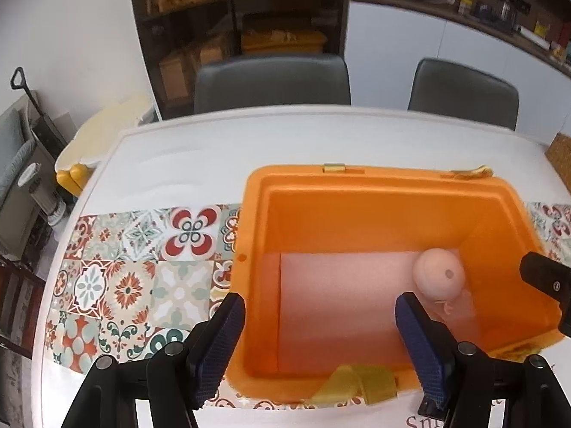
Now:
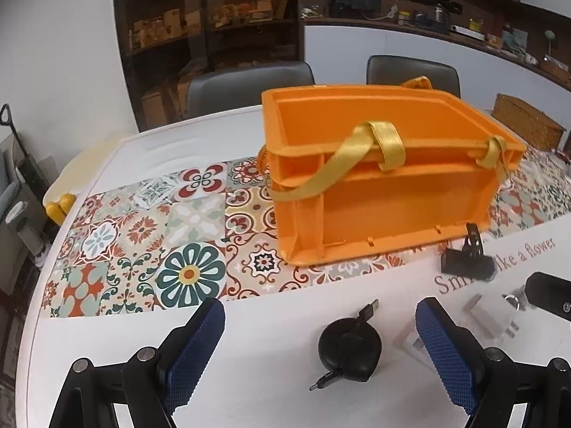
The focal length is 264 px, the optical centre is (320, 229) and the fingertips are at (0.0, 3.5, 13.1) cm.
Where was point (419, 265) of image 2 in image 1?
[398, 401]
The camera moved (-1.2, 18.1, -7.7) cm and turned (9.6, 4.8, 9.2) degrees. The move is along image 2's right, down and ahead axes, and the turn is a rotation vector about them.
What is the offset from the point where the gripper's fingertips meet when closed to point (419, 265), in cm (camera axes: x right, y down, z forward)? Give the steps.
Same point in image 1: (398, 401)
Lens distortion: too large to triangulate
Depth by eye ≈ 29.5 cm
Right of the camera ≈ 11.7 cm
Down from the camera ≈ 4.3 cm
Offset = (right, down, depth) - fingertips = (11.7, 4.3, 29.5) - (0.0, 3.5, 13.1) = (11.7, 0.8, 16.4) cm
Is that point where the fingertips would close? no
